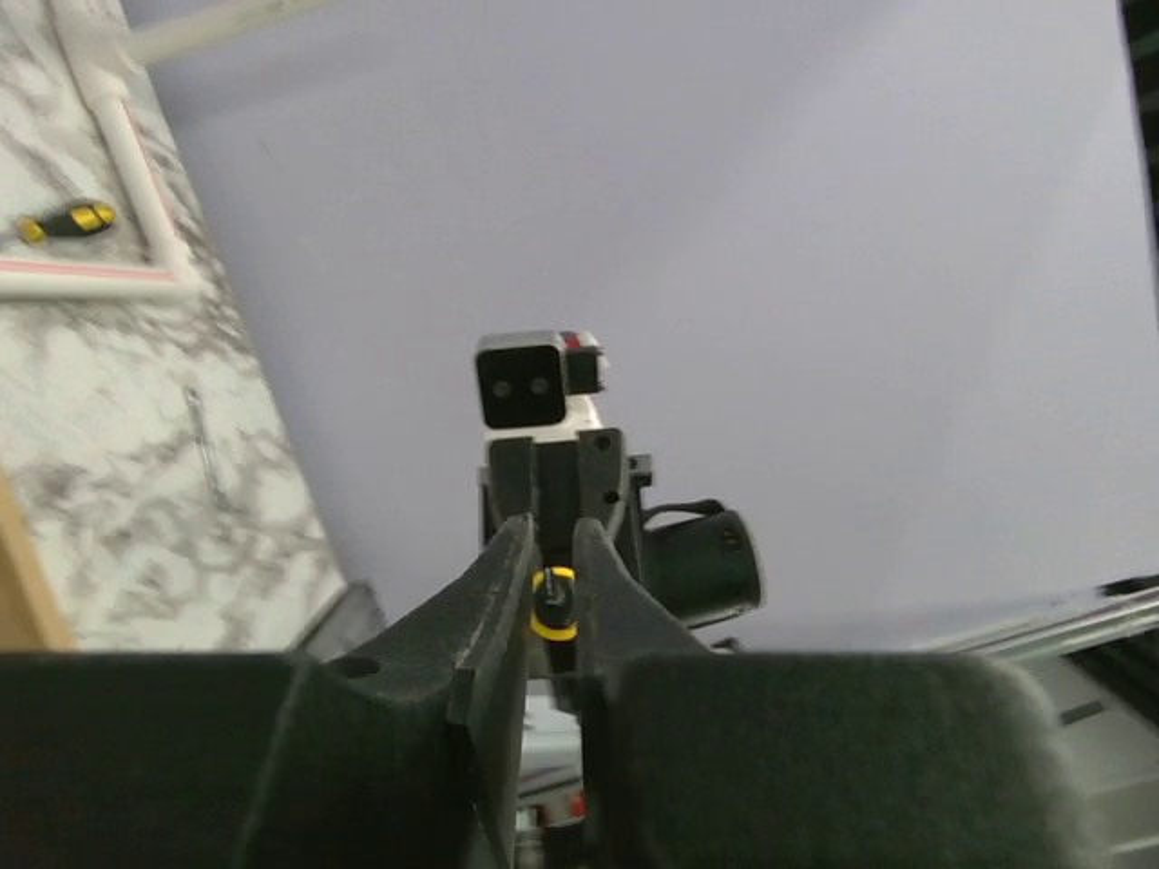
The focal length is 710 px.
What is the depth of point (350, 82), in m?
0.729
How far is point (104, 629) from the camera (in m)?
0.441
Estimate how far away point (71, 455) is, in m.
0.456
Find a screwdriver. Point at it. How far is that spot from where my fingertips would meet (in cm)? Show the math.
Where the fingertips would meet: pixel (553, 533), depth ≈ 14.9 cm
Screwdriver: pixel (82, 218), depth ≈ 50.3 cm
Forward = object depth − fingertip depth = 50.3 − 14.9 = 35.4 cm
Right of the fingertips ≈ -35.4 cm
Down from the fingertips ≈ -18.0 cm
Straight-line distance = √(forward² + right² + down²) = √(35.4² + (-35.4)² + (-18.0)²) = 53.2 cm
